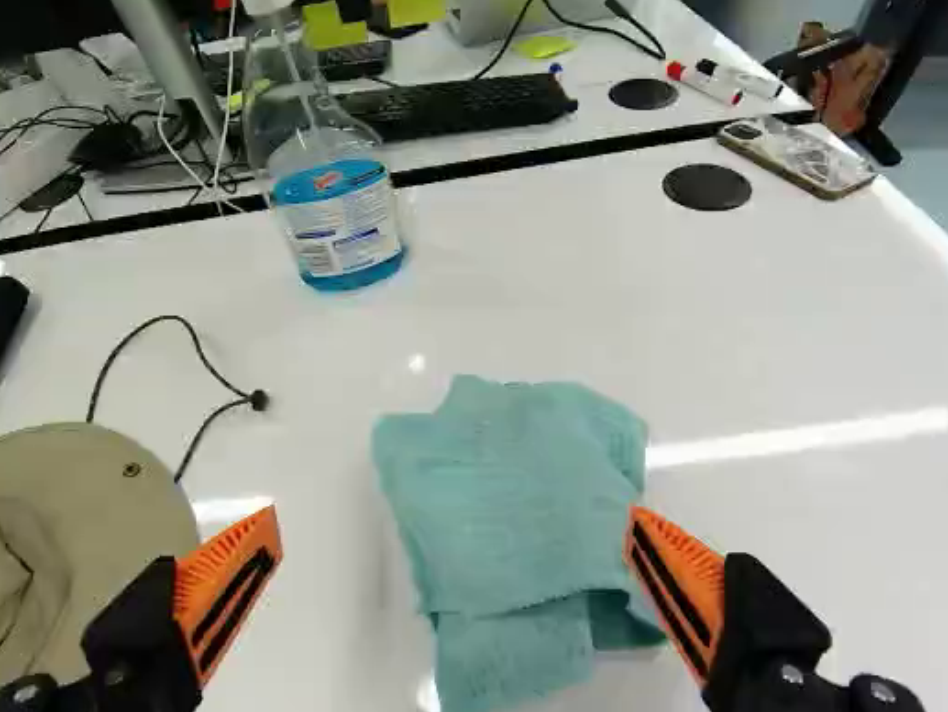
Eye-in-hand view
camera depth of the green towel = 22.7 centimeters
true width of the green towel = 13.0 centimeters
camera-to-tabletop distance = 37.0 centimeters
